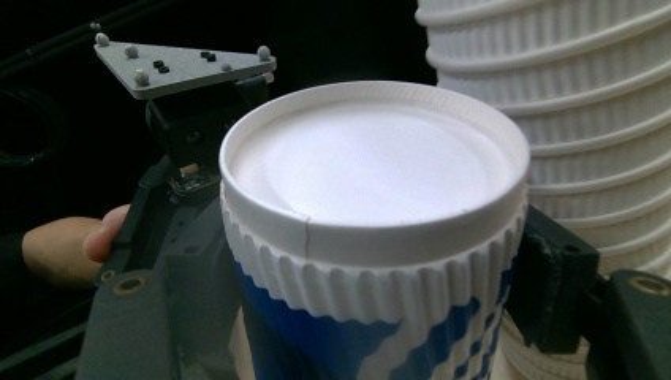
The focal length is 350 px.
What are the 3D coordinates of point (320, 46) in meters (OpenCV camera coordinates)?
(-0.050, -0.497, 1.195)

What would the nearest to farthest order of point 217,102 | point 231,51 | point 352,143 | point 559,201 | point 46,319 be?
point 352,143 → point 559,201 → point 217,102 → point 46,319 → point 231,51

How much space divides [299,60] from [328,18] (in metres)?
0.170

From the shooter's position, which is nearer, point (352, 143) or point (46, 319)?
point (352, 143)

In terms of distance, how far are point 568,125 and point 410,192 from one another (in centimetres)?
6.9

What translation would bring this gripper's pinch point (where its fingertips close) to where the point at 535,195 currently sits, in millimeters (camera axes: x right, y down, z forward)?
(60, -4, 4)

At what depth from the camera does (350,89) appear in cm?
9.0

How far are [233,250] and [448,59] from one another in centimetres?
9.3

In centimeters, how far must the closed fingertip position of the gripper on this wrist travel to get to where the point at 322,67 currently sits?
119.8

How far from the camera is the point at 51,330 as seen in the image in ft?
1.127

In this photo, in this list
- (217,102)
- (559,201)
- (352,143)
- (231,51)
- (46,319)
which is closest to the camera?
(352,143)

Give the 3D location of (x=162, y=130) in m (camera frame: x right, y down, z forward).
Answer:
(-0.077, -0.026, 0.153)

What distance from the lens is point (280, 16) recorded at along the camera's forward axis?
3.692 ft

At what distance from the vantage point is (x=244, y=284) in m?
0.068

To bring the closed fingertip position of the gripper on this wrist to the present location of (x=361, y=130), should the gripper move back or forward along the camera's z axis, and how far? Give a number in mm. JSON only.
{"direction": "back", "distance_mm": 34}

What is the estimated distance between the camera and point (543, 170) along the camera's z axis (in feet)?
0.361

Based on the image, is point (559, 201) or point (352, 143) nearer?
point (352, 143)

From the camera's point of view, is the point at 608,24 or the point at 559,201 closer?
the point at 608,24

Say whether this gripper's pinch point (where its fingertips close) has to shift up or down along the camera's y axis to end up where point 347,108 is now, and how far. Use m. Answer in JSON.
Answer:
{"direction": "up", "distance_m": 0.027}

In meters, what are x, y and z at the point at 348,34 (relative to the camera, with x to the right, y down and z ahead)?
(0.049, -0.542, 1.196)

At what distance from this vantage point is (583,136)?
0.100m

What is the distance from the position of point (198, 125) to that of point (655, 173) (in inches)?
6.82

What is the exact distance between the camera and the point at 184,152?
164mm

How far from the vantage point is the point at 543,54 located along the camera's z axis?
92 mm

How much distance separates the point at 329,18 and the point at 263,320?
4.109ft

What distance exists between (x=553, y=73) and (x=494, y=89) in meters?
0.016

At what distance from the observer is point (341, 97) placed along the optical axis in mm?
89
